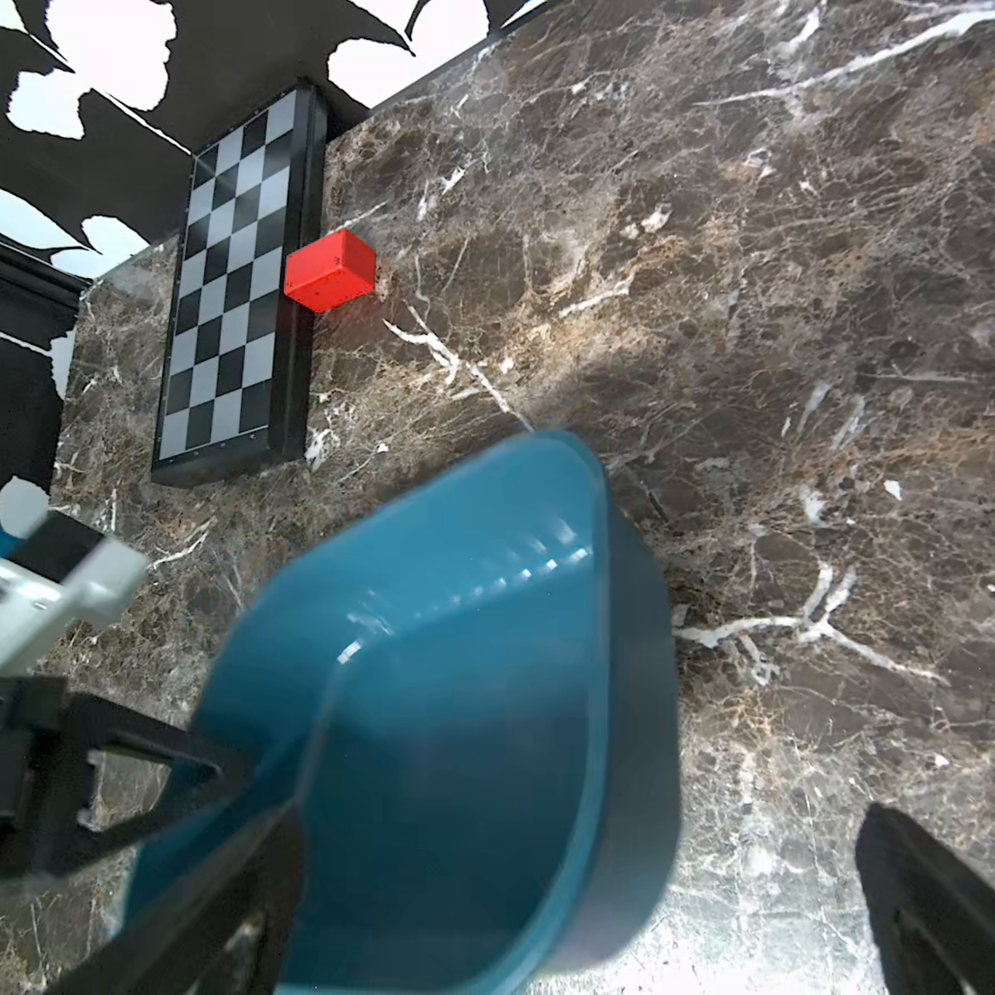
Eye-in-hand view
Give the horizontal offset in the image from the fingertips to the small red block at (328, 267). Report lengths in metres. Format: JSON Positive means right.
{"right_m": -0.169}
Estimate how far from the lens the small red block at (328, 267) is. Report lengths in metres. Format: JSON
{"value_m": 0.374}
